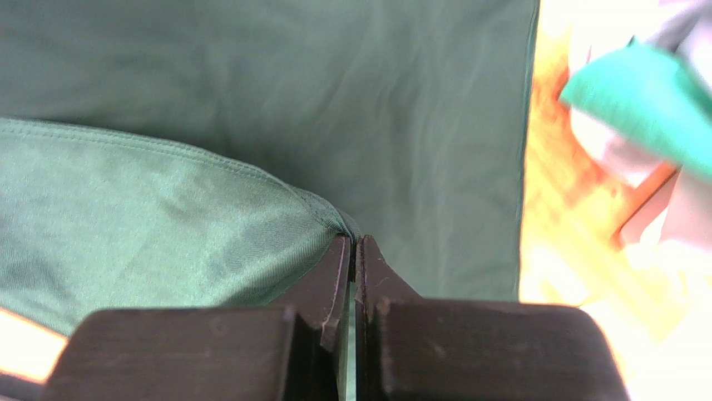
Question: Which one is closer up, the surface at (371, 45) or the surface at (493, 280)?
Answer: surface at (371, 45)

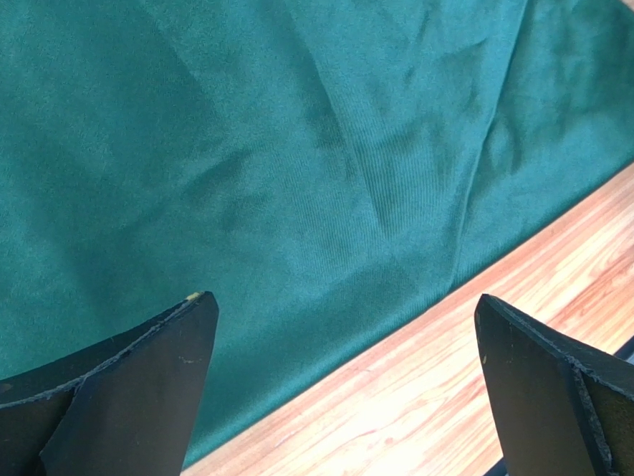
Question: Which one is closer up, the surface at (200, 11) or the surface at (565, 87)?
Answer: surface at (200, 11)

